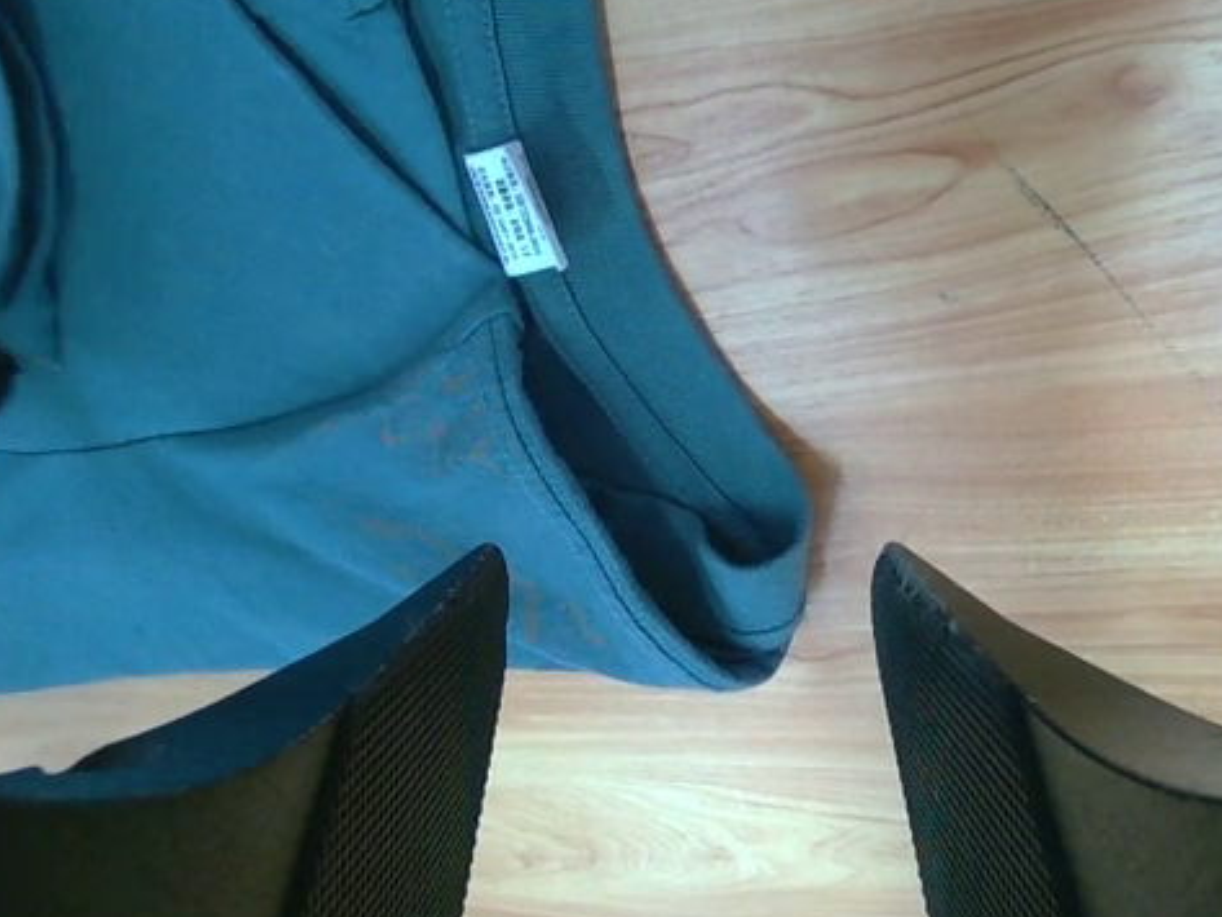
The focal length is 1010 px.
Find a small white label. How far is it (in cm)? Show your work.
Position in the image: (517, 218)
Endpoints: (494, 149), (537, 270)
Size in the image = sqrt((537 - 494)**2 + (270 - 149)**2) = 128 px
Actual size ~ 2.6 cm
Distance = focal length * actual size / size in the image = 1010 * 2.6 / 128 = 20.5 cm
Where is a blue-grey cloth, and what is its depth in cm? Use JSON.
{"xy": [202, 55], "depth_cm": 20.8}
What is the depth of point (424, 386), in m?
0.22
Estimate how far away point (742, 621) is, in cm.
22.8
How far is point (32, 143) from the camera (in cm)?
23.1
